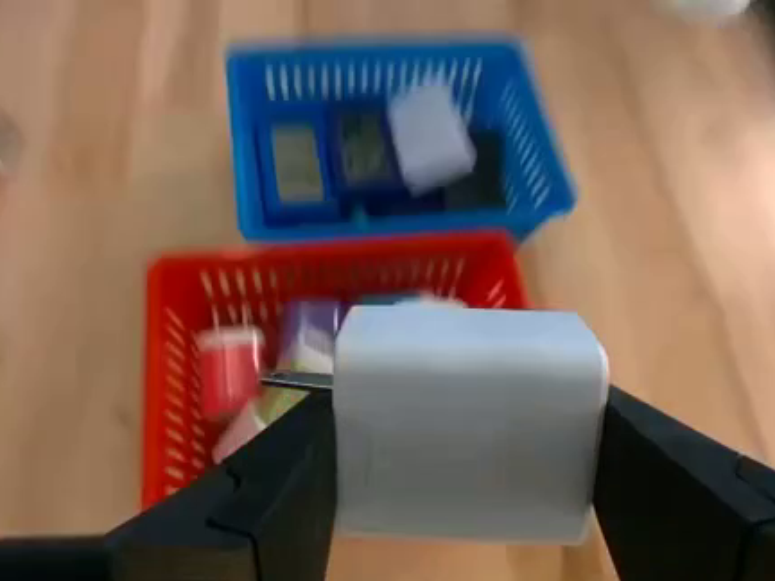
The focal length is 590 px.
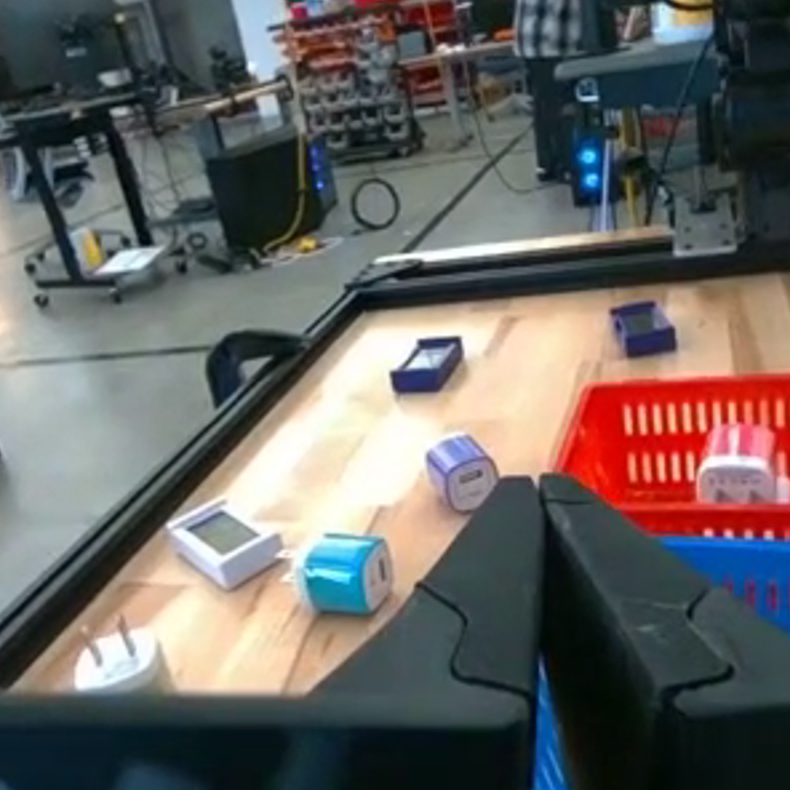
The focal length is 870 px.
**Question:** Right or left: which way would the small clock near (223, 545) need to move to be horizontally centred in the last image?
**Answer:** right

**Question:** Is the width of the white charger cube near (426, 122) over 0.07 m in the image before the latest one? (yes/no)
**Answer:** no

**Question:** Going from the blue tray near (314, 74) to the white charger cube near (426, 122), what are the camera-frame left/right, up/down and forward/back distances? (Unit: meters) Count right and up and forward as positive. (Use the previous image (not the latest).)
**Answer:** [0.058, -0.025, 0.002]

